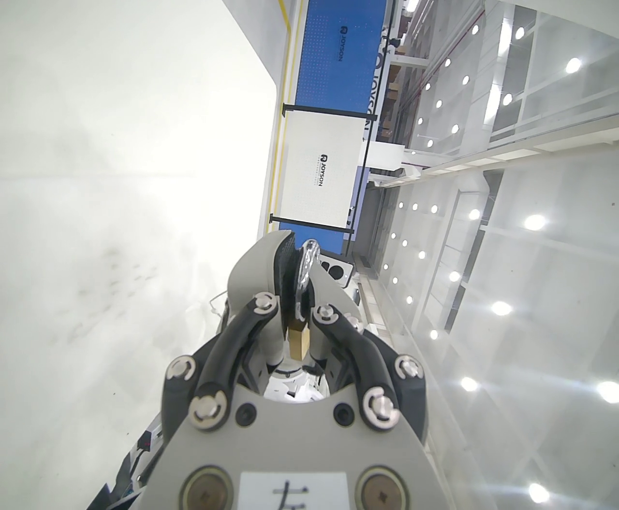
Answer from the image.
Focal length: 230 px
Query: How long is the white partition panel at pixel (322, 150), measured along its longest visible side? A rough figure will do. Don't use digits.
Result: one thousand three hundred forty-one millimetres
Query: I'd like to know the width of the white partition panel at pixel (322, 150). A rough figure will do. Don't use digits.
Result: nine hundred thirteen millimetres
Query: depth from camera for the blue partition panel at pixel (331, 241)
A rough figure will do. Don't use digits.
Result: three thousand two hundred nine millimetres
